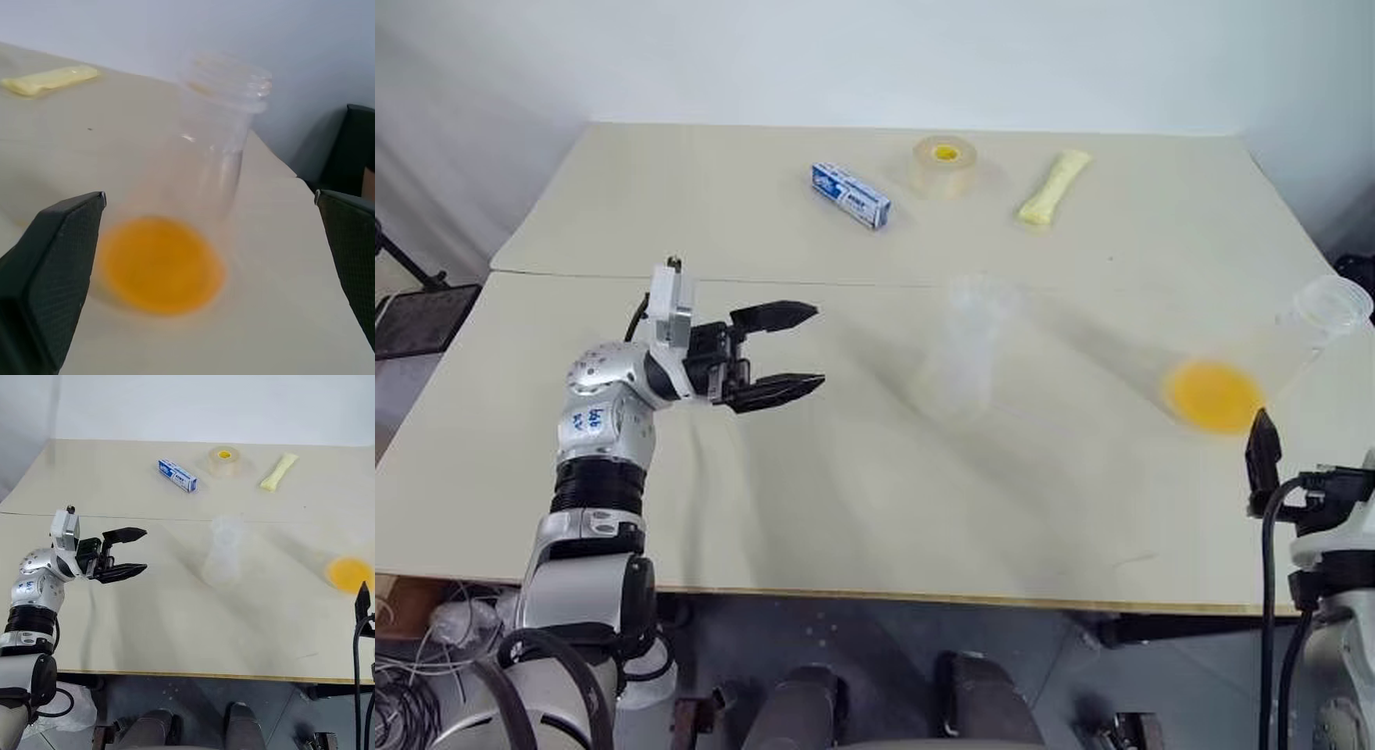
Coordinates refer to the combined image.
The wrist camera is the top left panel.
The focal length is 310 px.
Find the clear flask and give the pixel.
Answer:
(197, 195)

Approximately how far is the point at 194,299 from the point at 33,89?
1.371ft

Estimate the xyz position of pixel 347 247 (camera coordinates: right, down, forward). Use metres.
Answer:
(0.043, 0.016, 0.082)

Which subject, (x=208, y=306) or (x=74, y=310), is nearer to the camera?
(x=74, y=310)

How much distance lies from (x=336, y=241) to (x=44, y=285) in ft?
0.249

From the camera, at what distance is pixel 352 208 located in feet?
0.261

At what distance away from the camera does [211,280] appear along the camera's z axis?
248mm

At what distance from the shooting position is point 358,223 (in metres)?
0.076

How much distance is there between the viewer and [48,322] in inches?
2.46

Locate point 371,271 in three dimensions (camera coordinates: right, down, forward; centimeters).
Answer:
(4.3, 2.0, 7.1)

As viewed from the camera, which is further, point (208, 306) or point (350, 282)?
point (208, 306)

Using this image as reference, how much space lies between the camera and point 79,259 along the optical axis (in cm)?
7.9

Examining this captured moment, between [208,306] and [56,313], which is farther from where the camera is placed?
[208,306]

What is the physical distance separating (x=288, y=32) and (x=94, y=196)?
860mm

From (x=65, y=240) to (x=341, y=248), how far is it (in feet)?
0.237

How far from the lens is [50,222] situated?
70 millimetres

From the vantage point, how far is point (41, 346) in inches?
2.40

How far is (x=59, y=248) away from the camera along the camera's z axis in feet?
0.219
